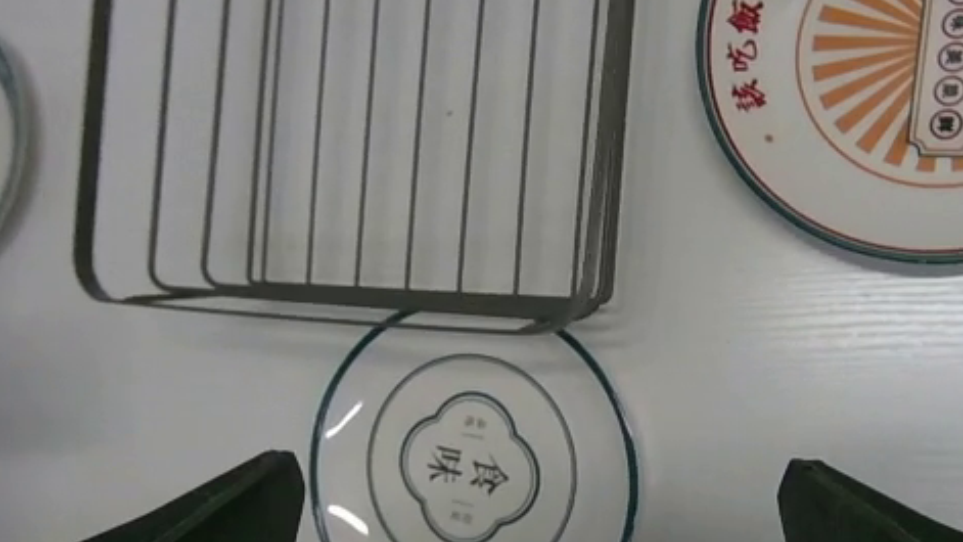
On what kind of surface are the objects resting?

The objects are resting on a smooth, white or light grey surface.

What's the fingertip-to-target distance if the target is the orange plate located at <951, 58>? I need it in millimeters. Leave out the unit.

295

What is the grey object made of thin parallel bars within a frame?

A wire rack

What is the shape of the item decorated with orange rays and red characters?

The item is round.

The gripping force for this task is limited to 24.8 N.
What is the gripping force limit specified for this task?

24.8 N

